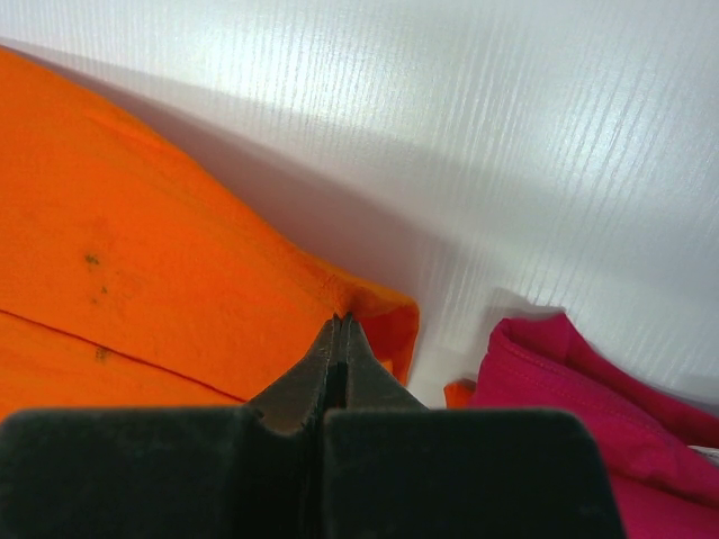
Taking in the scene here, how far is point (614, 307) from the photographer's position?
19.7 cm

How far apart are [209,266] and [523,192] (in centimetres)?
17.2

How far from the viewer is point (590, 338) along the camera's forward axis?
8.03 inches

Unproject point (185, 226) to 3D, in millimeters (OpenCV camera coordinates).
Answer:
(-99, -24, 250)

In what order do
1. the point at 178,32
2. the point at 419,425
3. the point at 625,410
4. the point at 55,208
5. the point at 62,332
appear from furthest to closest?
the point at 62,332, the point at 55,208, the point at 178,32, the point at 625,410, the point at 419,425

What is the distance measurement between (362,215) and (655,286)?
5.29 inches

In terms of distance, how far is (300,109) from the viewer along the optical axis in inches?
8.28

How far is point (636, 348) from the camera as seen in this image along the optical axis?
0.199 meters

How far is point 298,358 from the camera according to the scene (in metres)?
0.256

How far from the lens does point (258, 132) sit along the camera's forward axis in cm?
22.0

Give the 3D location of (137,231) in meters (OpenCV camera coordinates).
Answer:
(-0.131, -0.023, 0.261)

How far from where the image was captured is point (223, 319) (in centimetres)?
26.1

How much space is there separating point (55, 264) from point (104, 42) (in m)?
0.146

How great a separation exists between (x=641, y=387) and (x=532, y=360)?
0.062m

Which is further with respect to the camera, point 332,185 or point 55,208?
point 55,208

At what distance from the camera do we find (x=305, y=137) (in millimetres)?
214

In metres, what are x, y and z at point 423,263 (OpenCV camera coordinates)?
(0.031, -0.003, 0.217)

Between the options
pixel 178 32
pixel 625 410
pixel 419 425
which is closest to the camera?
pixel 419 425

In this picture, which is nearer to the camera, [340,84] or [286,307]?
[340,84]

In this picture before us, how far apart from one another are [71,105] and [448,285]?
22.8 centimetres

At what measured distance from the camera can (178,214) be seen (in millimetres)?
248

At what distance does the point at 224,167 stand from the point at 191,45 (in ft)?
0.196
